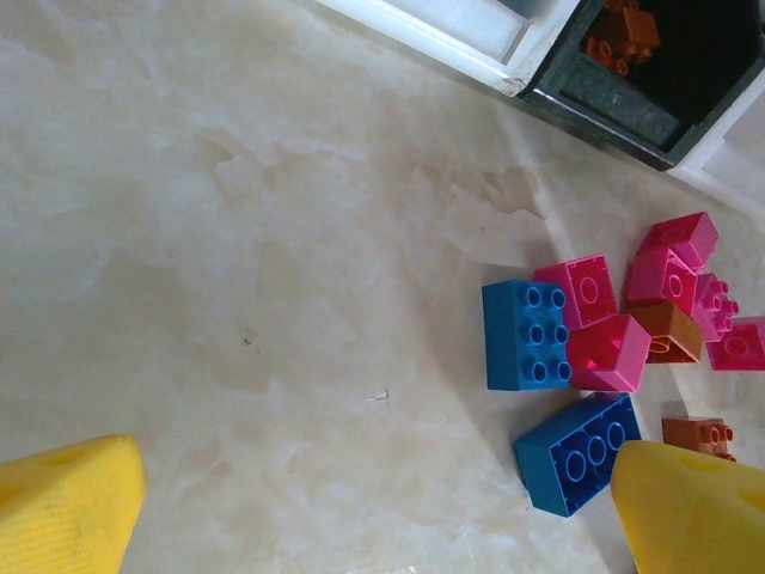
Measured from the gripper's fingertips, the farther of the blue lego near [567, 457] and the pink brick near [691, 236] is the pink brick.
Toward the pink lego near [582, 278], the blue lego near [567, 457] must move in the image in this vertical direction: up.
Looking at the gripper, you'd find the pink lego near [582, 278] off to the right in this shot.
